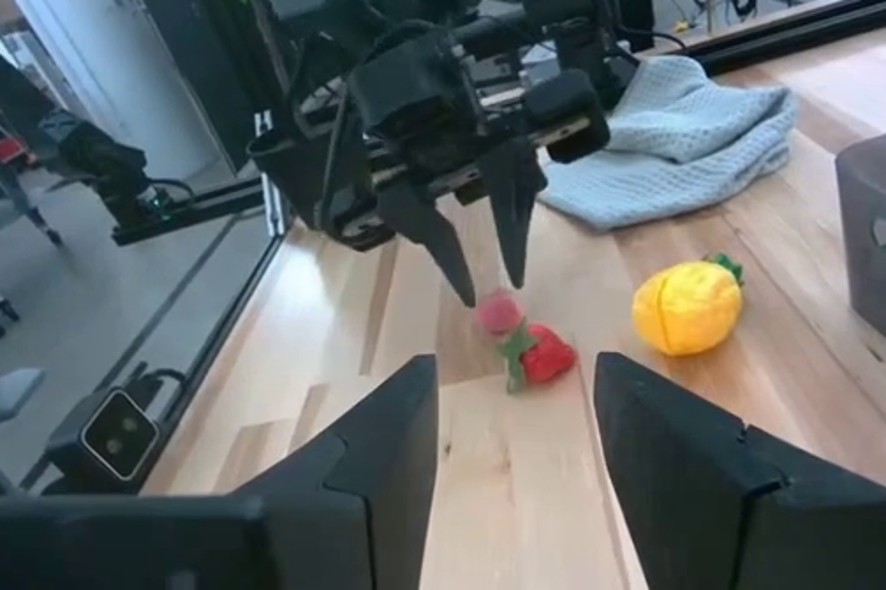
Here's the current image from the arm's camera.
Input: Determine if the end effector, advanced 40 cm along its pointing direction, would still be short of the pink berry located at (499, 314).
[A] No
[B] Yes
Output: A
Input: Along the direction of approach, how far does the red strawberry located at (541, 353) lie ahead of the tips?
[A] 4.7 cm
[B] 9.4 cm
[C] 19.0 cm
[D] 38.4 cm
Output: C
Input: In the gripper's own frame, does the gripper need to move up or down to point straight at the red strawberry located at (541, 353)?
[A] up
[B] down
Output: B
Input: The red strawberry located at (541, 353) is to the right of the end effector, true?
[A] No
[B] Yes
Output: B
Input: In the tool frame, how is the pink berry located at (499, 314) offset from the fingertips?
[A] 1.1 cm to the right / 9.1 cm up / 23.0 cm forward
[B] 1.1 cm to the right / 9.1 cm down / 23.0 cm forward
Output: B
